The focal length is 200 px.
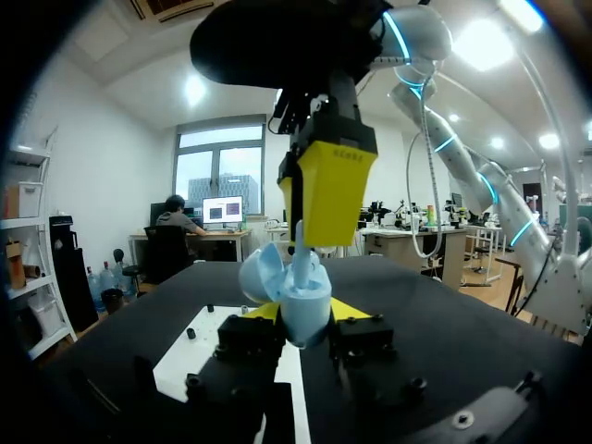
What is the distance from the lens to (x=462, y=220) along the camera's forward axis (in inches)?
59.11

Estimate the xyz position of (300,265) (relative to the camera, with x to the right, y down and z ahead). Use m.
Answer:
(-0.002, 0.019, 0.091)

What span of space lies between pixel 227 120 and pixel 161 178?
1.45 m

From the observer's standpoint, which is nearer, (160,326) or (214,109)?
(160,326)

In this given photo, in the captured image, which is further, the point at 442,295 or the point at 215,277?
the point at 215,277

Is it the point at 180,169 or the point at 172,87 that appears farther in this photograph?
the point at 180,169

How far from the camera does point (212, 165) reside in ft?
9.11

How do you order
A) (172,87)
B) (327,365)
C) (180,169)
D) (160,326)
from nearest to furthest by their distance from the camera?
(327,365) → (160,326) → (172,87) → (180,169)

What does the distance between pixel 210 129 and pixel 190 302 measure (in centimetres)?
316.1

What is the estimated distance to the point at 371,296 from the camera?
340 millimetres

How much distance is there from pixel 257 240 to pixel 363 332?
2747 mm

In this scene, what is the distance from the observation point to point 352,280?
1.439ft

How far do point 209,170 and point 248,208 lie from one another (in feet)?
3.05

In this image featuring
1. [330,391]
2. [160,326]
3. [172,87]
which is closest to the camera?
[330,391]

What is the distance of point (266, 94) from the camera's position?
6.899ft

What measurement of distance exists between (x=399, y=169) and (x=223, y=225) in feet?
9.12

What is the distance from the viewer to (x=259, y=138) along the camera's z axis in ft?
9.15

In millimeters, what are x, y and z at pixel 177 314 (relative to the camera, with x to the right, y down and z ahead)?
(-214, 148, 251)

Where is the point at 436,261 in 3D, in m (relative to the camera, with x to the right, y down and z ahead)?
(1.214, 0.325, 1.480)

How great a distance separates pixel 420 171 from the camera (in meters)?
2.90

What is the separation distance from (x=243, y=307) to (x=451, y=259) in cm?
191.7

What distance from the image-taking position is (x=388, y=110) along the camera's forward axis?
2.42 meters

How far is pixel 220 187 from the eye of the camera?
2811 mm
